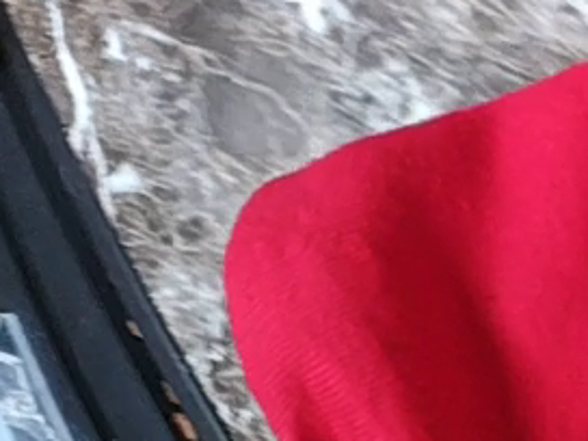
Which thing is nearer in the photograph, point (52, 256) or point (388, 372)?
point (388, 372)

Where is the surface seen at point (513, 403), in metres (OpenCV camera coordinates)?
(0.026, 0.022, 0.083)

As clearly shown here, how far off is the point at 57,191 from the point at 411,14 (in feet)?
0.426

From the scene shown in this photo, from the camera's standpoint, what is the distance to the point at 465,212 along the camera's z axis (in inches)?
3.58

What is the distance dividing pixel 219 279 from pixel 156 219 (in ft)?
0.093

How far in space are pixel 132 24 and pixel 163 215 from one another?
0.058m

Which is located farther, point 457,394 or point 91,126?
point 91,126

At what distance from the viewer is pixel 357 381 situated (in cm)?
8.2

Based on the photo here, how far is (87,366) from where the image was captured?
0.214m

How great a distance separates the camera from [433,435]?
3.14 inches

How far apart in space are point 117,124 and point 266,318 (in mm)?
136

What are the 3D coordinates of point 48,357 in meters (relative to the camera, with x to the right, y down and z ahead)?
(-0.080, 0.042, 0.228)

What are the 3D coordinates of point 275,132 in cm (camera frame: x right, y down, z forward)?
(-0.4, -2.0, 17.1)

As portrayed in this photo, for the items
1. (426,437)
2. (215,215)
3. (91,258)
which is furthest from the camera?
(91,258)

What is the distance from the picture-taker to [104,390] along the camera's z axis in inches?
8.19

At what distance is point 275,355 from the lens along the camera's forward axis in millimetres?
88

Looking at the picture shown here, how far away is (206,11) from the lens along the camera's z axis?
190 millimetres

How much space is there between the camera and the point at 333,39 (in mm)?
162

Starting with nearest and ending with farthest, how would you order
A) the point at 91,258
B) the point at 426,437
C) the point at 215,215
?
the point at 426,437 < the point at 215,215 < the point at 91,258

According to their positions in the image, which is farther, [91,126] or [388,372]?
[91,126]

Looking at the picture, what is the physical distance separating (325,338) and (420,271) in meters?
0.014

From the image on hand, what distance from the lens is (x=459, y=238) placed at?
0.293 feet

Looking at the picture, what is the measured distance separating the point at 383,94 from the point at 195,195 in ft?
0.192
